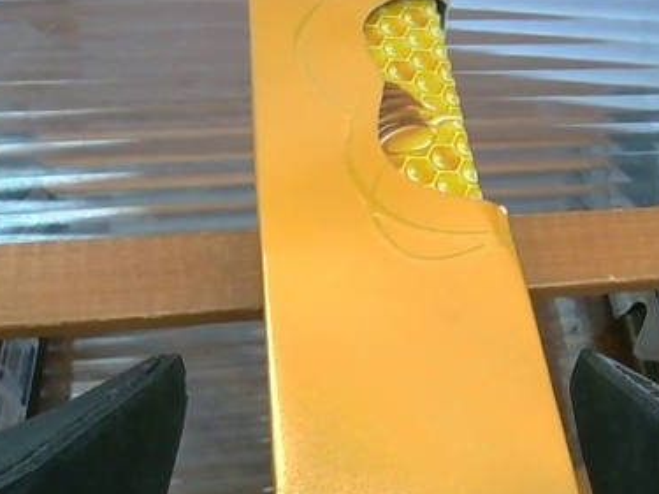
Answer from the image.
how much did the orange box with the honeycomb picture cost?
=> i can't tell its price from the photo.
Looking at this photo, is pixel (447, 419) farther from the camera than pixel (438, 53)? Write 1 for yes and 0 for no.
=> 0
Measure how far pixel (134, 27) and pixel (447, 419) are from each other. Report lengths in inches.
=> 6.0 inches.
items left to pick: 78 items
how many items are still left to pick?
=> there are 78 items left to pick.
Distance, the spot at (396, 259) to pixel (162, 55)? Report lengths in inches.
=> 4.6 inches.
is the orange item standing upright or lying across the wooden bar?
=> lying across the bar
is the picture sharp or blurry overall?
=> blurry
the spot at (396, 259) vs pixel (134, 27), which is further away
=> Pixel (134, 27).
